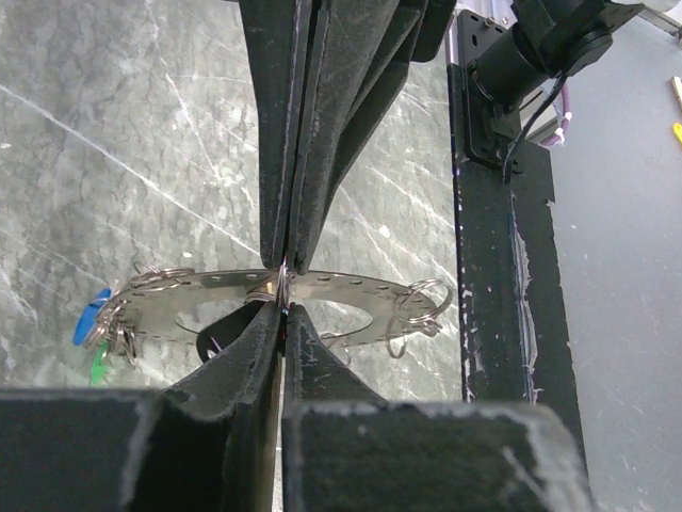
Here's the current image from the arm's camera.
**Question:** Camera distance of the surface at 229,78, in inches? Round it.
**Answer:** 14 in

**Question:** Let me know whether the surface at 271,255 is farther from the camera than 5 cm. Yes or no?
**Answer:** yes

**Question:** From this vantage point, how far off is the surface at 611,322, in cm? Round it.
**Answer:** 47 cm

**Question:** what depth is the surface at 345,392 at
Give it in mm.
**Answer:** 79 mm

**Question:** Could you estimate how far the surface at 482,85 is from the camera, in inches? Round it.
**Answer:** 19 in

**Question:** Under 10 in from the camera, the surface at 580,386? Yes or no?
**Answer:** no

